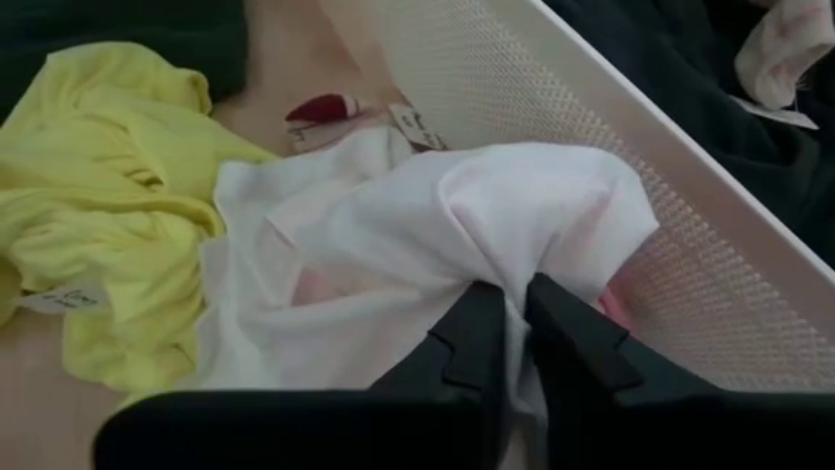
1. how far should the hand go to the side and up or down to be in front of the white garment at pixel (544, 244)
0.7 centimeters right and 1.2 centimeters up should do it.
